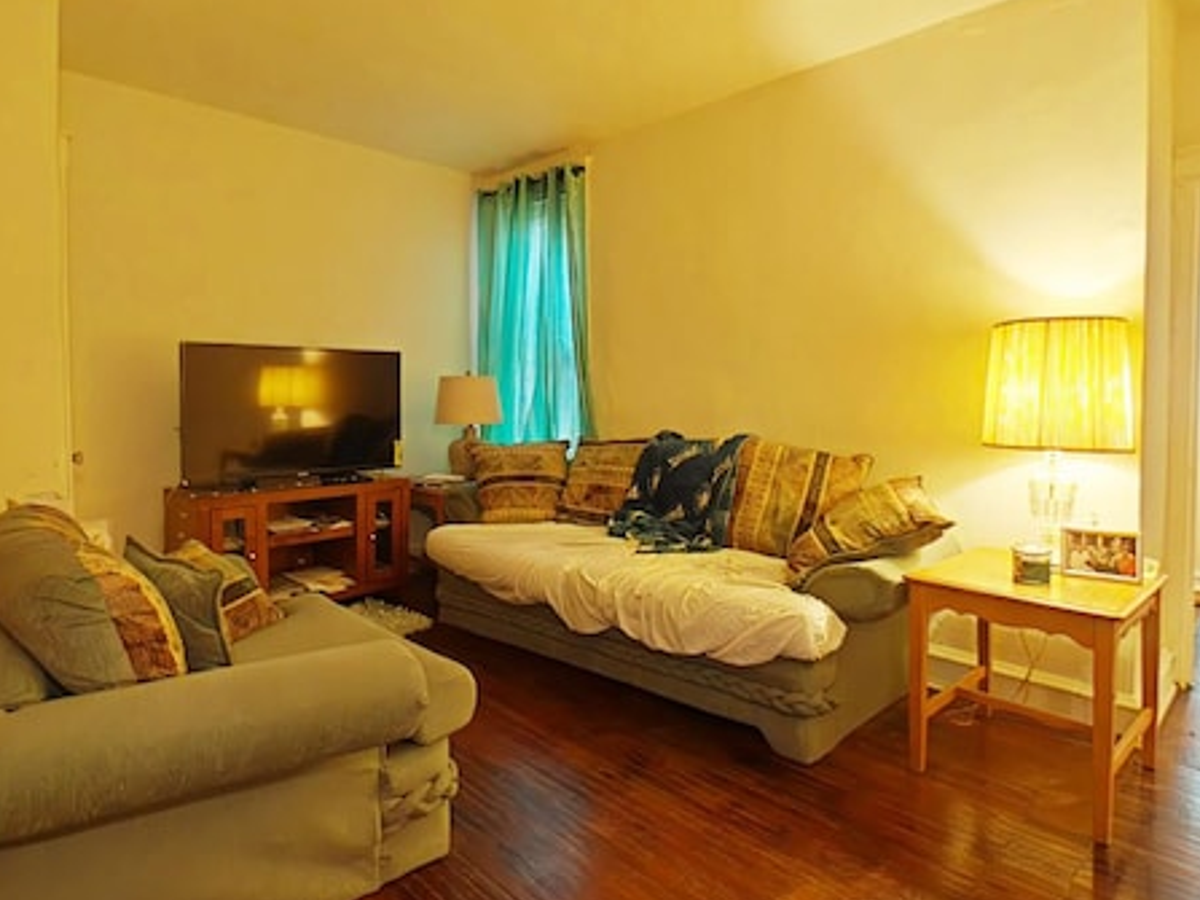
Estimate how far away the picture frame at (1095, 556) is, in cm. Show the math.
Edge pixels: (1060, 550), (1141, 558)
Physical size: about 24.6 cm
Apparent size = sqrt((1141 - 1060)^2 + (558 - 550)^2) = 81 px
Focal length: about 750 px
Depth = focal length * physical size / apparent size = 750 * 24.6 / 81 = 227.8 cm
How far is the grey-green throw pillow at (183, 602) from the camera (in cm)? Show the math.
Edge pixels: (130, 536), (206, 671)
Physical size: about 35.7 cm
Apparent size = sqrt((206 - 130)^2 + (671 - 536)^2) = 155 px
Depth = focal length * physical size / apparent size = 750 * 35.7 / 155 = 172.7 cm
